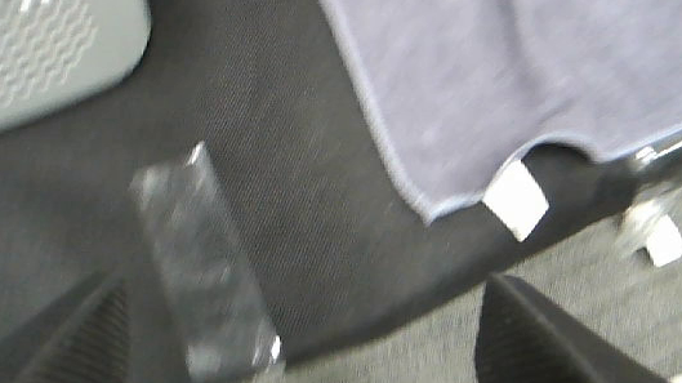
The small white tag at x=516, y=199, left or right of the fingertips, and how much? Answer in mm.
Right 127 mm
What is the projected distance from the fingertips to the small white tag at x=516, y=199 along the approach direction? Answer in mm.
Roughly 236 mm
